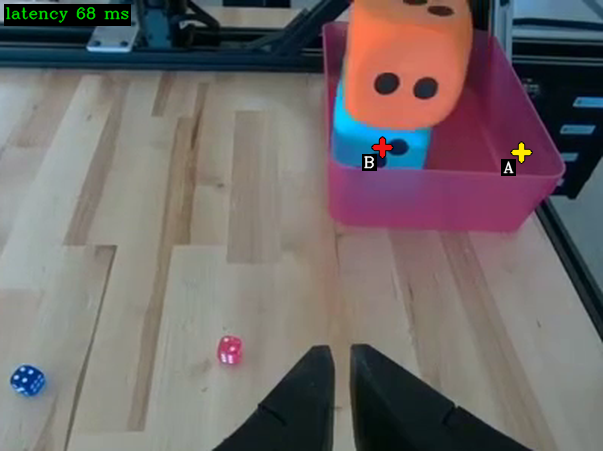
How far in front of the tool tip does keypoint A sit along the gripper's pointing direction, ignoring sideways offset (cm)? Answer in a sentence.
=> I'd say 35.5 cm.
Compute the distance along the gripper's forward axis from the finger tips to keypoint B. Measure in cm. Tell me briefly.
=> Looks like 31.7 cm.
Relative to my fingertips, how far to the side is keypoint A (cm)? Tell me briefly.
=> For keypoint A: 19.0 cm to the right.
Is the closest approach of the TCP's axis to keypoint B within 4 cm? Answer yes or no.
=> No
